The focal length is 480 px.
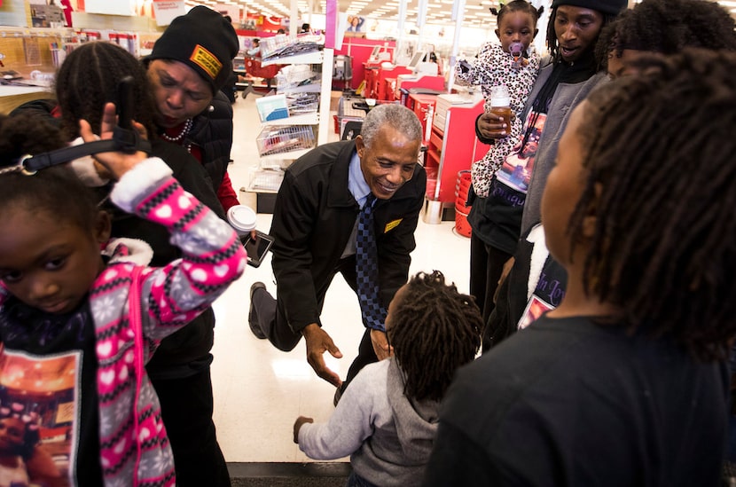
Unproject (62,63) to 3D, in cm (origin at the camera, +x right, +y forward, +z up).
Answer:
(-74, 116, 43)

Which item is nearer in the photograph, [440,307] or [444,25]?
[440,307]

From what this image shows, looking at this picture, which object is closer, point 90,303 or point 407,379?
point 90,303

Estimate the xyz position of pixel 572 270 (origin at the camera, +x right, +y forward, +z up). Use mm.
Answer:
(263, 618, -35)

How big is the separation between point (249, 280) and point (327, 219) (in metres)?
1.71

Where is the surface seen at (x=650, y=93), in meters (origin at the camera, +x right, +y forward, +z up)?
(0.31, 0.53, 0.17)

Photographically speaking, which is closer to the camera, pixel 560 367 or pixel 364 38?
pixel 560 367

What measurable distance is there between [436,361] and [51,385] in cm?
83

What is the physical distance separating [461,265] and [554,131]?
2615mm

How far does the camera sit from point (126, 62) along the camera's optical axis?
116 centimetres

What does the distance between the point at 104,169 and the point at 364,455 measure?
1003mm

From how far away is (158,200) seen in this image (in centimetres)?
86

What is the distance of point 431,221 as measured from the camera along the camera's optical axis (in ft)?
16.2

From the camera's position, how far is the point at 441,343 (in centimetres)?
122

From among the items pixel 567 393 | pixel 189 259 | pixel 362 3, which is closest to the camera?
pixel 567 393

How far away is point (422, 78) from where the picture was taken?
25.6ft

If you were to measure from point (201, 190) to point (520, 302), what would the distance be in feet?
3.10

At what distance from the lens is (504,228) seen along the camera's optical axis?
2006 mm

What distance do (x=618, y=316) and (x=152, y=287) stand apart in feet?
2.71

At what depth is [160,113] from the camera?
4.76 feet

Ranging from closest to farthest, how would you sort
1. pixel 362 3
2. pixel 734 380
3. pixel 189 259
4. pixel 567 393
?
pixel 567 393 < pixel 189 259 < pixel 734 380 < pixel 362 3

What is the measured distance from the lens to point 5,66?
8.91 feet

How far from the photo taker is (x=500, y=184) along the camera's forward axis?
2.00 m
